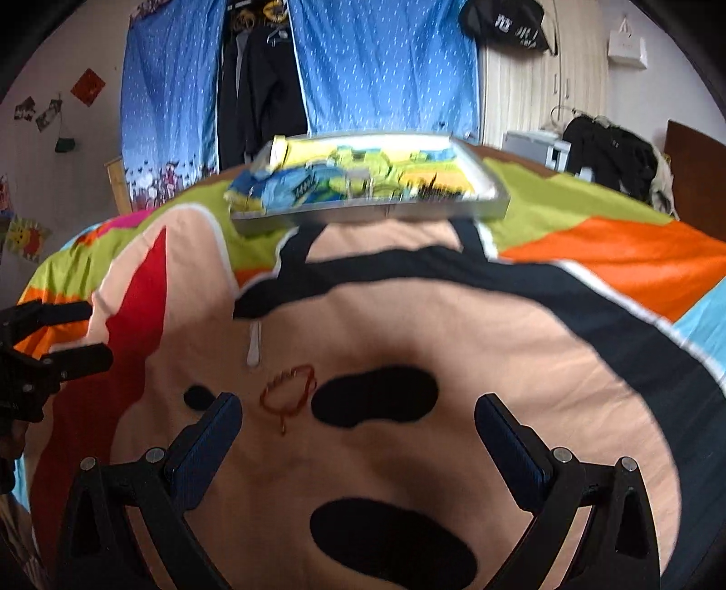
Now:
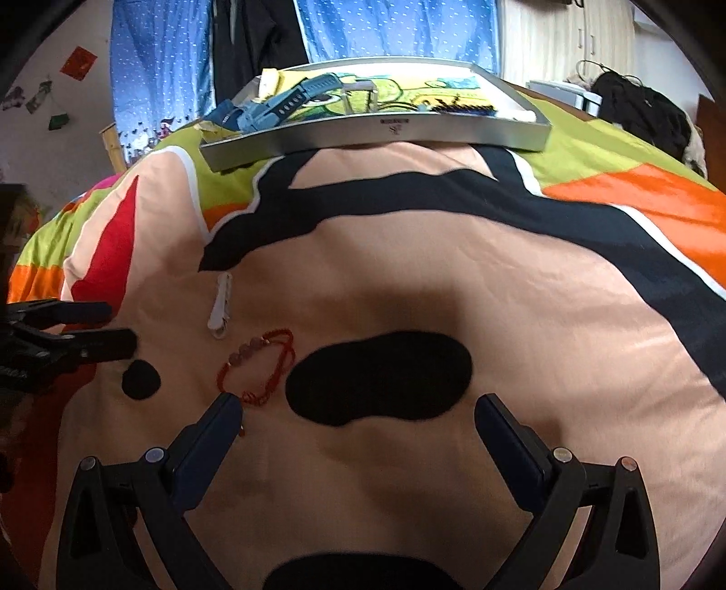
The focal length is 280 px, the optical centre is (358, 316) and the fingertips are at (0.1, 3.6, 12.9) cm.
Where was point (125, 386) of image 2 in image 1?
[187, 402]
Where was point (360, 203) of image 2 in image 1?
[359, 273]
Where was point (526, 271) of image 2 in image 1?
[477, 320]
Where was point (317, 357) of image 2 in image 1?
[332, 384]
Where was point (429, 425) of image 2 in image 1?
[411, 424]
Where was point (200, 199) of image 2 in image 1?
[229, 259]
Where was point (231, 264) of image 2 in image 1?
[260, 316]
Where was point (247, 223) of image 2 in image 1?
[272, 286]
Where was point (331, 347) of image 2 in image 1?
[342, 377]
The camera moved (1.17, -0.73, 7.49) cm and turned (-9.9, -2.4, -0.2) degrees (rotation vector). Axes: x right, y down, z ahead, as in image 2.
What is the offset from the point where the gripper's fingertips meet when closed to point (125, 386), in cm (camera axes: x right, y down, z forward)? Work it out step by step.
In image 1: (187, 402)
Lens distortion: too large to triangulate
Estimated depth ≈ 11.8 cm
Right of the camera ≈ -13.8 cm
Down from the camera ≈ 4.2 cm
Offset = (right, down, depth) − fingertips = (-13.8, 4.2, 11.8) − (0.1, 3.6, 12.9) = (-13.9, 0.6, -1.1) cm
Between the fingers? no
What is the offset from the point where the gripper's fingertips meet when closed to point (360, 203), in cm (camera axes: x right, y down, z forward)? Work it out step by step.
In image 1: (359, 273)
Lens distortion: too large to triangulate
Estimated depth ≈ 18.7 cm
Right of the camera ≈ 0.2 cm
Down from the camera ≈ -8.0 cm
Offset = (right, down, depth) − fingertips = (0.2, -8.0, 18.7) − (0.1, 3.6, 12.9) = (0.1, -11.6, 5.8) cm
Between the fingers? no
